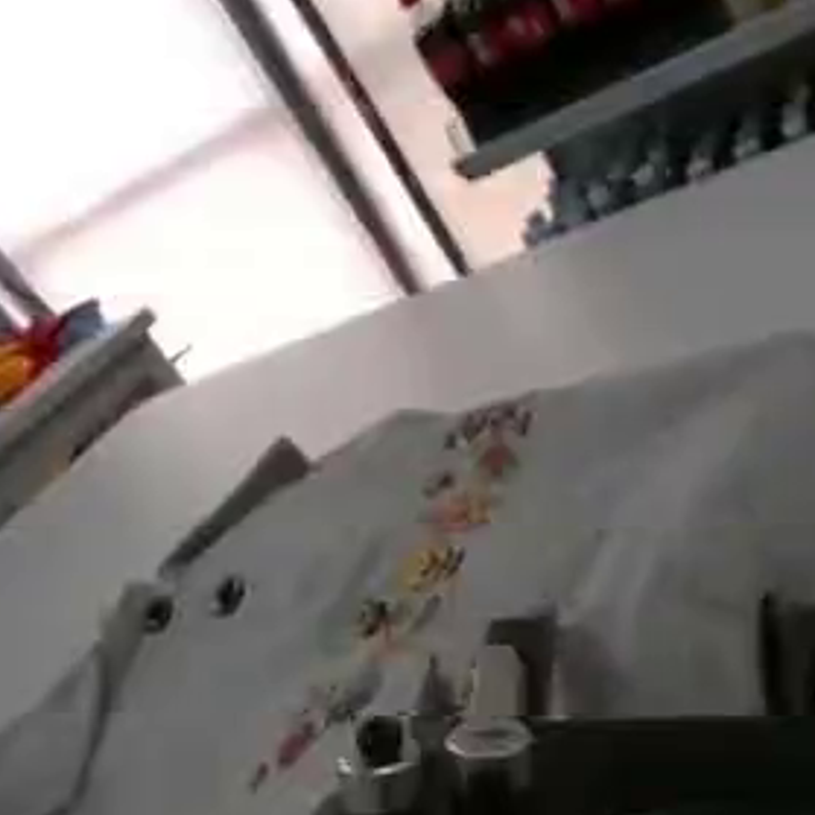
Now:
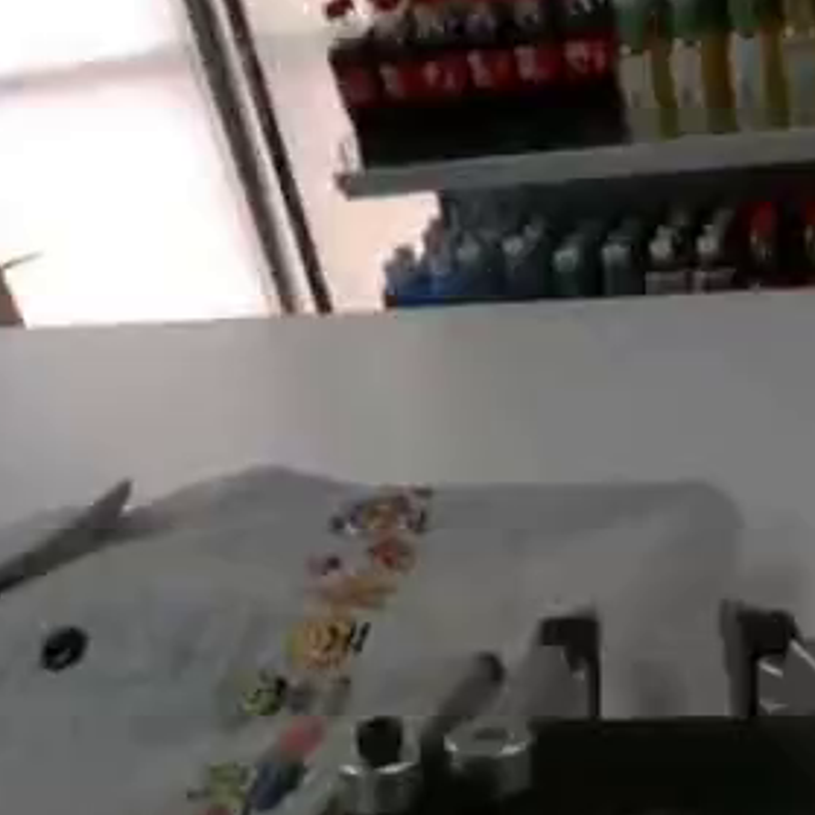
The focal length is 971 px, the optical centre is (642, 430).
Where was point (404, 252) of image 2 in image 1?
[535, 219]
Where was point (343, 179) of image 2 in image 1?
[460, 166]
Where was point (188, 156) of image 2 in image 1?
[301, 204]
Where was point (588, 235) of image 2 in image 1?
[713, 142]
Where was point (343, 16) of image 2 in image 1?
[417, 1]
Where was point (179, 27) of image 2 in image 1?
[259, 83]
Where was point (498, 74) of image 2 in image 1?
[583, 3]
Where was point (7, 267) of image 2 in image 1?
[174, 360]
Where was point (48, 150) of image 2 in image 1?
[178, 240]
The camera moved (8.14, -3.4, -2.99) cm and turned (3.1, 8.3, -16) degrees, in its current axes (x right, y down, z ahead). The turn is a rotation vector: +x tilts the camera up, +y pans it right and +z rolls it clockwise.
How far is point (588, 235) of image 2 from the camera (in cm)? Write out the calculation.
Same point in image 1: (713, 142)
Lens distortion: small
With the camera's turn undone = (713, 142) rotated by (-3.1, -8.3, 16) degrees = (642, 210)
Parallax in x = 642 - 588 = 54 px
Pixels from centre = 642 - 642 = 0 px
Depth = (focal length · move right - pixels from centre · move ahead) / parallax = (971 · 8.14 - 0 · (-2.99)) / 54 = (7903.94 - 0) / 54 = 7903.94 / 54 = 146.4 cm
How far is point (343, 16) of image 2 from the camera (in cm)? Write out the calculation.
Same point in image 1: (417, 1)
Lens distortion: small
With the camera's turn undone = (417, 1) rotated by (-3.1, -8.3, 16) degrees = (396, -17)
Parallax in x = 396 - 343 = 53 px
Pixels from centre = 396 - 642 = -246 px
Depth = (focal length · move right - pixels from centre · move ahead) / parallax = (971 · 8.14 - (-246) · (-2.99)) / 53 = (7903.94 - 735.54) / 53 = 7168.4 / 53 = 135.3 cm
